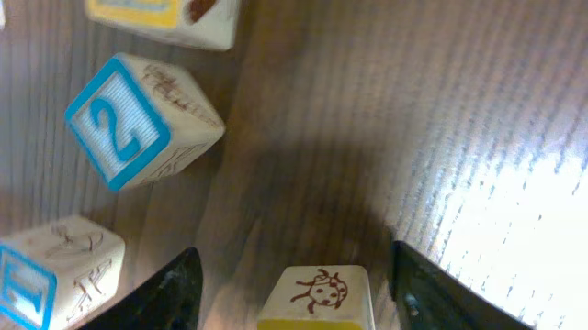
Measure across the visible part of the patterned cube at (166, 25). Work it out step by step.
True size ≈ 3.8 cm
Endpoints: (111, 25), (235, 25)
Size in the image = 235 - 111 = 124 px
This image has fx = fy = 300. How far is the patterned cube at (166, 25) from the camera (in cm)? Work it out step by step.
Distance from the camera = focal length * true size / size in the image = 300 * 3.8 / 124 = 9.2 cm
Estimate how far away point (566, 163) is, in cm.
8.4
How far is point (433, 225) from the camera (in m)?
0.096
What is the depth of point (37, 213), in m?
0.146
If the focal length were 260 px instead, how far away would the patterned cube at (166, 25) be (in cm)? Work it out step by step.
Distance from the camera = focal length * true size / size in the image = 260 * 3.8 / 124 = 8.0 cm
